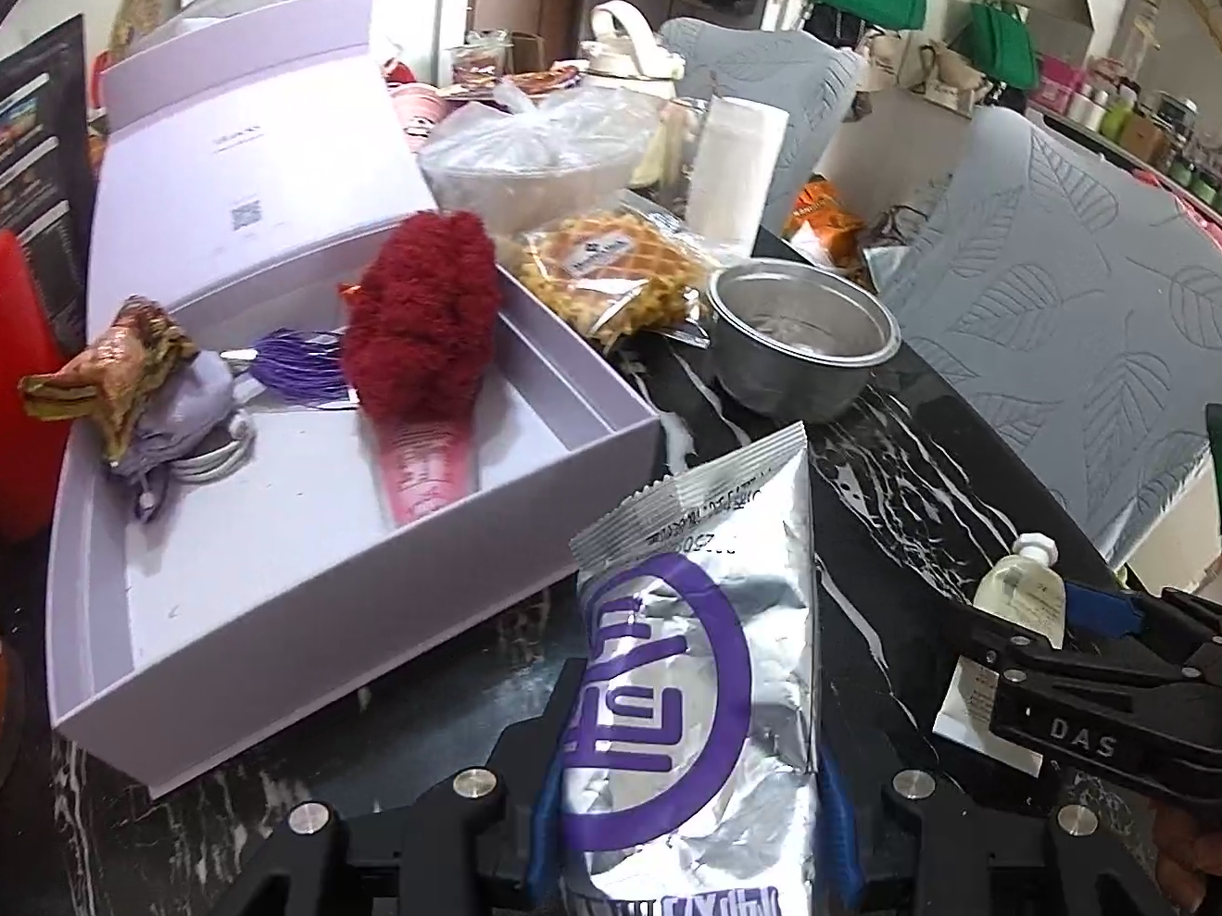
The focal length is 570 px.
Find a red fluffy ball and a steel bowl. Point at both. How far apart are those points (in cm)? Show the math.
Red fluffy ball: pixel (420, 337), depth ≈ 18.9 cm
Steel bowl: pixel (785, 304), depth ≈ 29.4 cm
Difference across the image ≈ 16.3 cm
Depth difference = 29.4 - 18.9 = 10.5 cm
Total distance = sqrt(difference across the image^2 + depth difference^2) = sqrt(16.3^2 + 10.5^2) = 19.4 cm
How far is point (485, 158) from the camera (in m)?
0.25
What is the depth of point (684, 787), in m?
0.08
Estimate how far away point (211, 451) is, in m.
0.19
